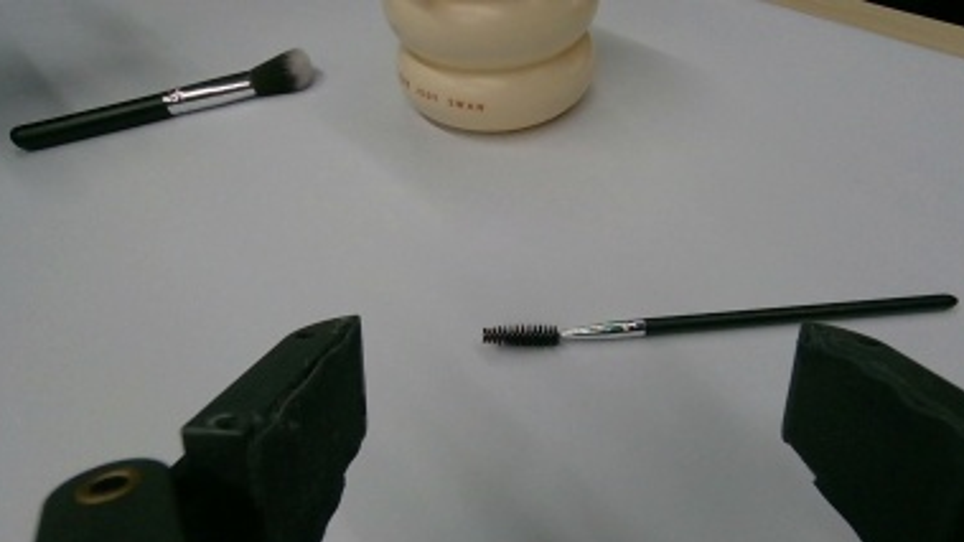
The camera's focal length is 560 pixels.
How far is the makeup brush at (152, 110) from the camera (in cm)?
28.9
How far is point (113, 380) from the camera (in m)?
0.197
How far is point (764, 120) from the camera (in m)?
0.273
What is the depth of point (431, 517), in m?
0.160
